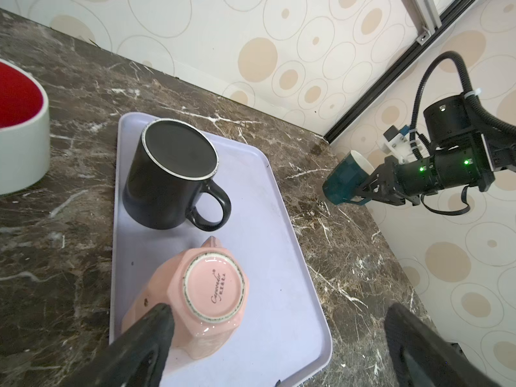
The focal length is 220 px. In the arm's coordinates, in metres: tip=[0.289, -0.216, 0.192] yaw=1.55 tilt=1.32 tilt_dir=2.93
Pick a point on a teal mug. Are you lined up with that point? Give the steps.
Teal mug: pixel (342, 182)
Spot straight below the gripper: (195, 359)
Gap right in the picture: about 0.258 m
Gap up in the picture: about 0.338 m
Picture right, in the arm's axes = (cos(yaw), sin(yaw)) = (cos(1.55), sin(1.55)) = (0.021, 1.000)
Picture up, in the arm's axes = (-sin(yaw), cos(yaw)) = (-1.000, 0.021)
Move = gap right * picture right + gap up * picture up = 0.258 * (0.021, 1.000) + 0.338 * (-1.000, 0.021) = (-0.333, 0.265) m
Target = tip + move = (0.289, -0.216) + (-0.333, 0.265) = (-0.044, 0.049) m
Distance to move = sqrt((-0.333)^2 + 0.265^2) = 0.426 m
Lined up (within 0.02 m)? 0.426 >= 0.02, so no
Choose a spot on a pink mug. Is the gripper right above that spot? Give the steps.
Pink mug: pixel (202, 301)
Spot straight below the gripper: (195, 359)
Gap right in the picture: about -0.011 m (measured parallel to the ground, though from here the point appears right of the landing spot)
Gap up in the picture: about 0.027 m
Picture right, in the arm's axes = (cos(yaw), sin(yaw)) = (cos(1.55), sin(1.55)) = (0.021, 1.000)
Picture up, in the arm's axes = (-sin(yaw), cos(yaw)) = (-1.000, 0.021)
Move = gap right * picture right + gap up * picture up = -0.011 * (0.021, 1.000) + 0.027 * (-1.000, 0.021) = (-0.027, -0.010) m
Target = tip + move = (0.289, -0.216) + (-0.027, -0.010) = (0.262, -0.226) m
Distance to move = sqrt((-0.027)^2 + (-0.010)^2) = 0.029 m
Lined up (within 0.02 m)? 0.029 >= 0.02, so no
